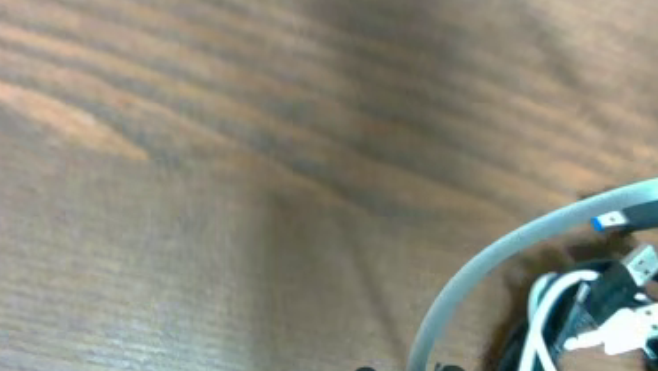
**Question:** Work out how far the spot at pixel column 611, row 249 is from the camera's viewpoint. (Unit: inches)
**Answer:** About 8.5 inches

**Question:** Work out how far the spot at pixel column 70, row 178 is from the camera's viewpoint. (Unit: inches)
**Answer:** About 8.1 inches

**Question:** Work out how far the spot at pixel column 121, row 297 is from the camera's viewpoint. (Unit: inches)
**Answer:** About 7.8 inches

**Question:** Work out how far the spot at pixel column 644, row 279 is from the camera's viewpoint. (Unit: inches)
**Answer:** About 7.8 inches

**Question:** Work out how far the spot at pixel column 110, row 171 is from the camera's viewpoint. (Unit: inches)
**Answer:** About 8.2 inches

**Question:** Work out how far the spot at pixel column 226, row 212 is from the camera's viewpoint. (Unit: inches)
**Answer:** About 8.2 inches

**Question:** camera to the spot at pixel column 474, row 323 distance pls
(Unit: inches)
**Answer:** About 8.1 inches

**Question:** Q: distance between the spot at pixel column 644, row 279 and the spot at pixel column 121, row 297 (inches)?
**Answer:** About 7.2 inches

